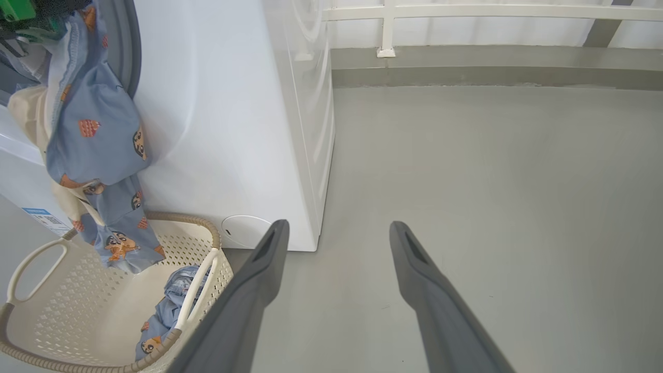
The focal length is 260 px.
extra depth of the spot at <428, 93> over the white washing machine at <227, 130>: 59.3 cm
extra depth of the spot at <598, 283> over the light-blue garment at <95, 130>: 14.8 cm
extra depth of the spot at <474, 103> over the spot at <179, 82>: 54.5 cm
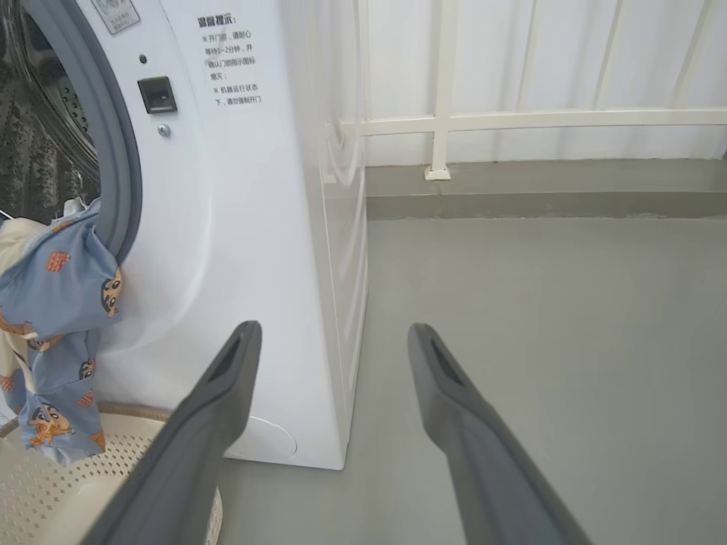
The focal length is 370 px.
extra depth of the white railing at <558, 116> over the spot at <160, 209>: 65.3 cm
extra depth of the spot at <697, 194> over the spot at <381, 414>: 35.8 cm
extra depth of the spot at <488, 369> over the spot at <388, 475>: 12.9 cm
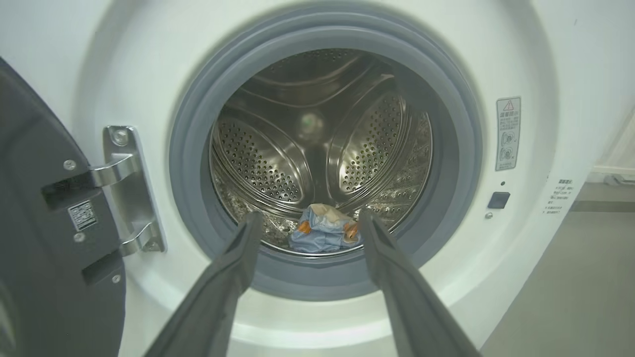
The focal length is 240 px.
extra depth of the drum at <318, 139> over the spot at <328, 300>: 24.1 cm
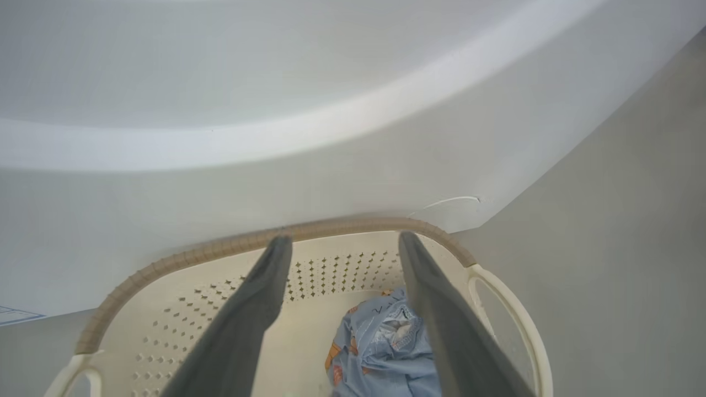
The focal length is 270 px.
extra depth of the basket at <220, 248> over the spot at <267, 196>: 3.0 cm
